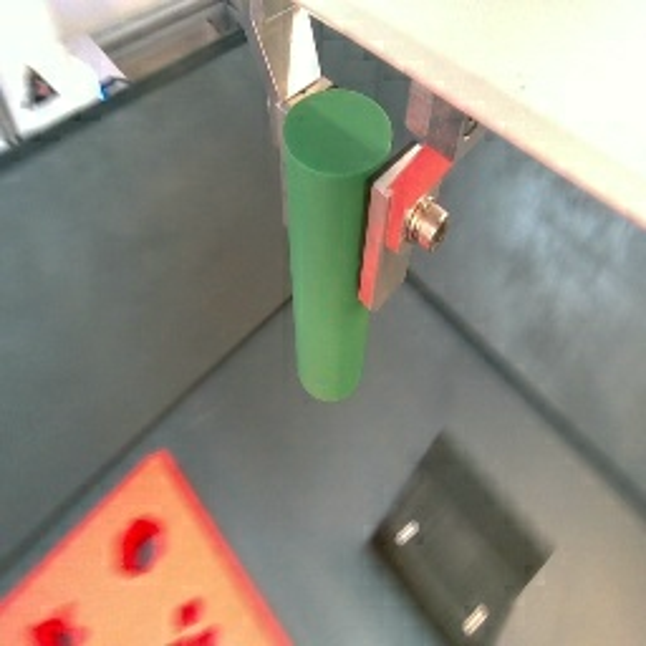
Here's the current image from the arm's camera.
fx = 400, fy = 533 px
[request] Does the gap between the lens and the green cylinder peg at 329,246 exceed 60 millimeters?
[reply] Yes
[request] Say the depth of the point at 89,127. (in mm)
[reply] 347 millimeters
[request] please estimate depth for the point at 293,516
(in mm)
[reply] 375 millimeters
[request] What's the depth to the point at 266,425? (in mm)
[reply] 412 millimeters
